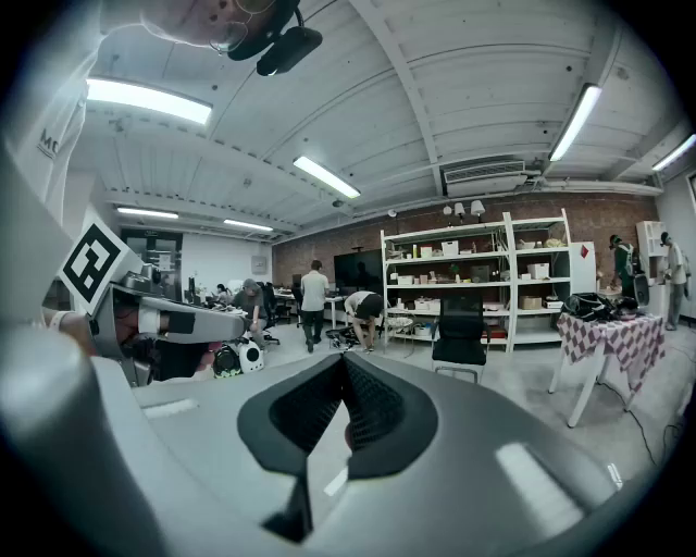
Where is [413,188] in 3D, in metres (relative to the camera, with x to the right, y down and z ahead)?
(1.269, -1.589, 2.696)

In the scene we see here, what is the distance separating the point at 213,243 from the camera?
4.214 metres

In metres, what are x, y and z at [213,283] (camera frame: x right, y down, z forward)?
(-3.980, 0.253, 4.231)

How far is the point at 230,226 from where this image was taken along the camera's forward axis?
377.3 cm

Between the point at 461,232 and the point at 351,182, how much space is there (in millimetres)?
1902

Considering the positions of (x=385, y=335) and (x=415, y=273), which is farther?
(x=415, y=273)

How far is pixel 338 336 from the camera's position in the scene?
2699 mm

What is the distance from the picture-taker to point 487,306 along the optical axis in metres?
1.879

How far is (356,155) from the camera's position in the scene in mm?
1850

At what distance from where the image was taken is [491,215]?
2.064 m

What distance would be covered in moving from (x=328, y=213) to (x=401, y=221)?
1.767 m

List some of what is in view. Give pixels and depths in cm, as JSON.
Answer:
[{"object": "black chair", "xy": [460, 325], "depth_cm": 144.9}]

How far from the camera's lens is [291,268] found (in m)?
4.905

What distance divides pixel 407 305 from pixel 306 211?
9.729 feet

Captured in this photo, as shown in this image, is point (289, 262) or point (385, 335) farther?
point (289, 262)

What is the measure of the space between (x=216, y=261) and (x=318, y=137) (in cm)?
471.9

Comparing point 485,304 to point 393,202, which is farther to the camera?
point 393,202

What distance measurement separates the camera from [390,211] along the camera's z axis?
2518mm
